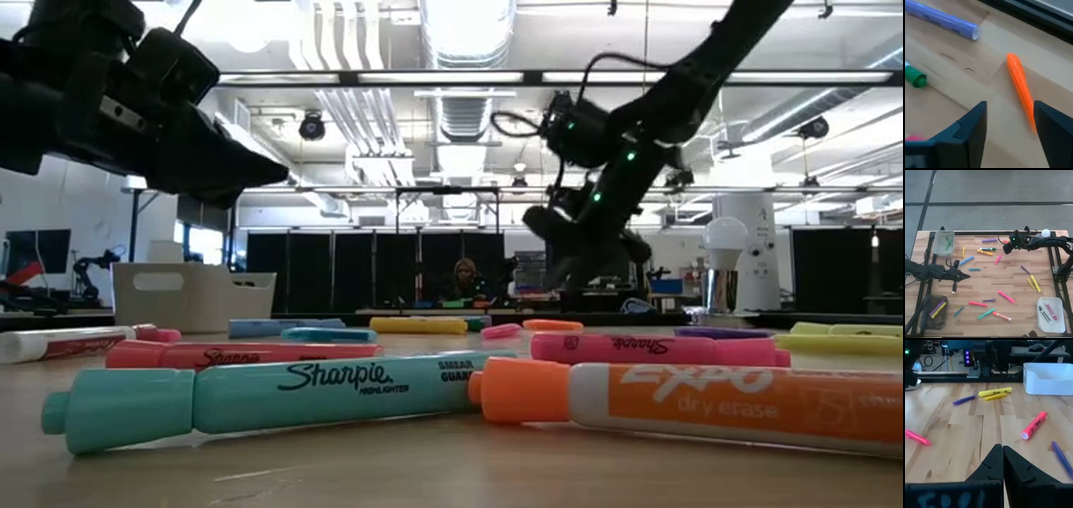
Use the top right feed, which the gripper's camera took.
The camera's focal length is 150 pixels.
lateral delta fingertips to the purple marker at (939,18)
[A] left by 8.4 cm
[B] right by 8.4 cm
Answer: A
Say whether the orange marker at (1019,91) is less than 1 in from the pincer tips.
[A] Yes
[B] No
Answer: B
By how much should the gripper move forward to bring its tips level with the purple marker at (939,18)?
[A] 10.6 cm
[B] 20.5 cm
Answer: A
